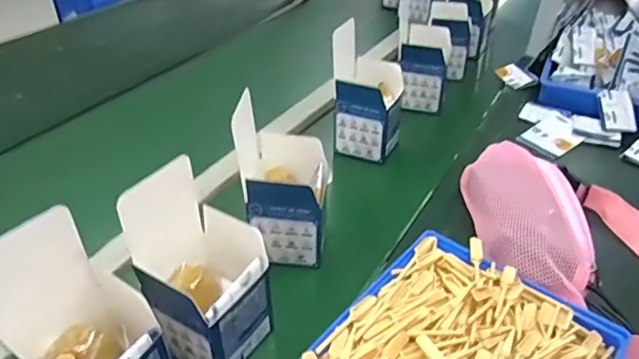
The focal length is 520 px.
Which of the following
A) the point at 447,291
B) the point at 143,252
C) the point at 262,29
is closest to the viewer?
the point at 143,252

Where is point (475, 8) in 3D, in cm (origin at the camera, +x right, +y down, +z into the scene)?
(31.5, -34.0, 103.9)

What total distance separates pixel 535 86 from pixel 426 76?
0.223m

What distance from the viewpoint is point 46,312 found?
16.38 inches

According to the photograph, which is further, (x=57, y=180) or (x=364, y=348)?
(x=57, y=180)

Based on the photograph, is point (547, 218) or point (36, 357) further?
point (547, 218)

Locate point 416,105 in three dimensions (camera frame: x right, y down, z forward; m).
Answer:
(0.173, -0.129, 0.914)

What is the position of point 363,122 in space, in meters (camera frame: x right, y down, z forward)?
(0.065, -0.081, 0.760)

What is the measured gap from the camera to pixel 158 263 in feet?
1.516

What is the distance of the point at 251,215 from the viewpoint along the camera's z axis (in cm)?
57.3

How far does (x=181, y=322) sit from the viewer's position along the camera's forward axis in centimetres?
45.4

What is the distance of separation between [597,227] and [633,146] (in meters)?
0.218

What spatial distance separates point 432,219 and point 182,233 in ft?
1.171

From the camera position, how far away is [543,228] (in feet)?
1.868

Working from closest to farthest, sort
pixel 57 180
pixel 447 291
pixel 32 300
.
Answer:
pixel 32 300
pixel 447 291
pixel 57 180

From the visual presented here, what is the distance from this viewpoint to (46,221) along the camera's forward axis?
0.402 meters

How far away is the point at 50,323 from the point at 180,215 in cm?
12.9

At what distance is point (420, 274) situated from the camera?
53.5cm

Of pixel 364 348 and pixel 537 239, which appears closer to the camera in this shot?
pixel 364 348

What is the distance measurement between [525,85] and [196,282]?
751 mm

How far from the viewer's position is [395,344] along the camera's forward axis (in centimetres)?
45.7

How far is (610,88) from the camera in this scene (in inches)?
33.95

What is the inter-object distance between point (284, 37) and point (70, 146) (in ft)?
1.610
